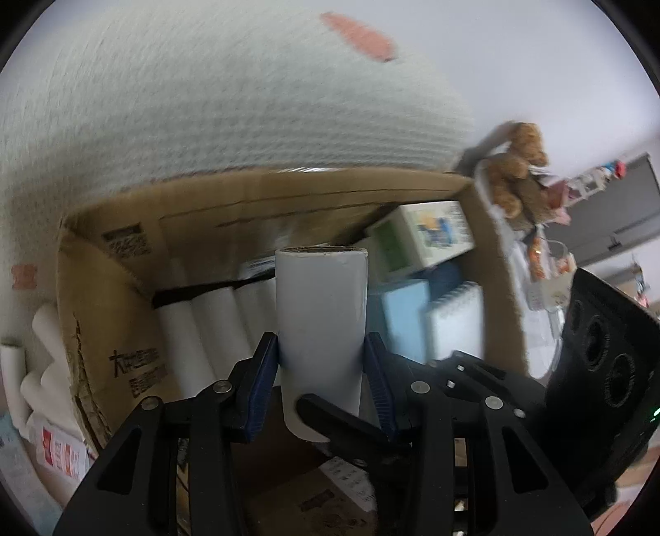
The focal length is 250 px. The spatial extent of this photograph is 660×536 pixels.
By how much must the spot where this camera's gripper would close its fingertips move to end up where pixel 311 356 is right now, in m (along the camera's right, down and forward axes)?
(-0.005, 0.000, -0.025)

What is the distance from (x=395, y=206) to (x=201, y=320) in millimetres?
197

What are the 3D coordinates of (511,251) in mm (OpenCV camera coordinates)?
(457, -59, 498)

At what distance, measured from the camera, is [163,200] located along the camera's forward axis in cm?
9.6

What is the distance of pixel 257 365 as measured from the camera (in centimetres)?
9.5

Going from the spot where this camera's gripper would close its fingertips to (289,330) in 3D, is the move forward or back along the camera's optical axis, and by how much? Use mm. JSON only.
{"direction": "back", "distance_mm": 21}

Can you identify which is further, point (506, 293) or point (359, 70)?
point (506, 293)

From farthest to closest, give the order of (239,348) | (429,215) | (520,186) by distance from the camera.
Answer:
(520,186) → (239,348) → (429,215)

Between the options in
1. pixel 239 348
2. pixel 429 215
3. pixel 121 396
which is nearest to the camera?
pixel 121 396

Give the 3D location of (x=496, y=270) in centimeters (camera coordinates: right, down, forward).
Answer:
(16.0, -0.5, 19.8)

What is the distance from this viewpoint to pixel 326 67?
9.6cm

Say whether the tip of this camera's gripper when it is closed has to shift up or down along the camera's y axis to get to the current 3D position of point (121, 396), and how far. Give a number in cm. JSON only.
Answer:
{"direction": "down", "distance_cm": 3.1}

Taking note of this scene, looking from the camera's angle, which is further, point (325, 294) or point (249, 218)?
point (249, 218)

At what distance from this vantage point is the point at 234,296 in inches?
8.94

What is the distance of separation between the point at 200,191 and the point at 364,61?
0.112m

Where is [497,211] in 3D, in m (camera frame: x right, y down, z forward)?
(0.419, -0.156, 0.498)

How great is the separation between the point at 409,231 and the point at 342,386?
0.117 m

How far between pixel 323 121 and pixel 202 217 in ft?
0.278

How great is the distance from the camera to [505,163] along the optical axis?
46.5cm

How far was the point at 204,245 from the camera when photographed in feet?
0.494

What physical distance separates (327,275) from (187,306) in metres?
0.168

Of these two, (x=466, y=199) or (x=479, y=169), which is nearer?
(x=466, y=199)

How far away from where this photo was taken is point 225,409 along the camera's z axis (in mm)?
70

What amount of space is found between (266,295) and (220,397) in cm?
16.1

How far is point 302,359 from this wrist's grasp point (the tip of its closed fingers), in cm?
2.5

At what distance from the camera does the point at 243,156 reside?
0.418 ft

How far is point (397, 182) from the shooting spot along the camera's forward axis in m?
0.164
